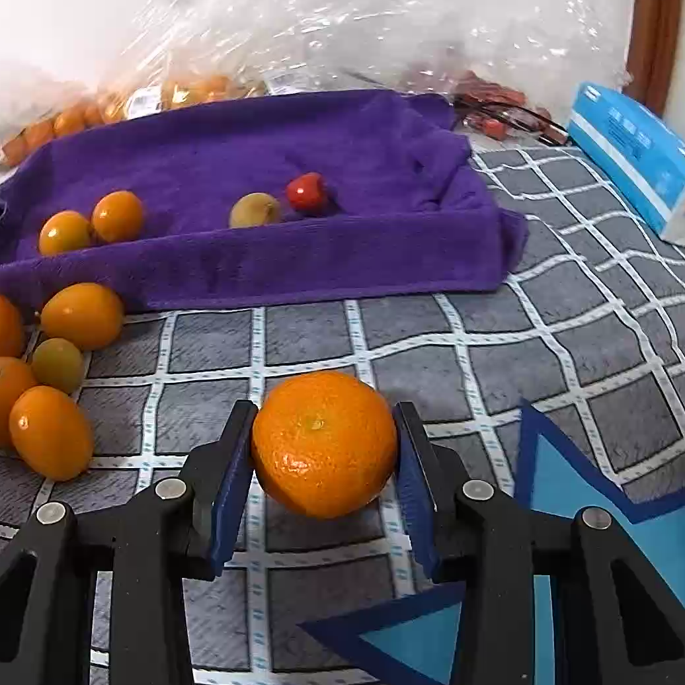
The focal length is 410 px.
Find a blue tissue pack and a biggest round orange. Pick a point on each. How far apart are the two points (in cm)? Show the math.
Blue tissue pack: pixel (645, 146), depth ~ 20.4 cm
Biggest round orange: pixel (322, 436), depth ~ 9.2 cm
Difference in the image plane ~ 27.0 cm
Depth difference = 20.4 - 9.2 = 11.2 cm
Total distance = sqrt(difference in the image plane**2 + depth difference**2) = sqrt(27.0**2 + 11.2**2) = 29.2 cm
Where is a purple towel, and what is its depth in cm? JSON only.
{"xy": [417, 221], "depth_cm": 16.9}
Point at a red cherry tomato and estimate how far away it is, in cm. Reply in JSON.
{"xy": [307, 197], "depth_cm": 21.8}
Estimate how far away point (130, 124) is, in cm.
30.3
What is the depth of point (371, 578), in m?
0.099
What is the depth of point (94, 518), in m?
0.066
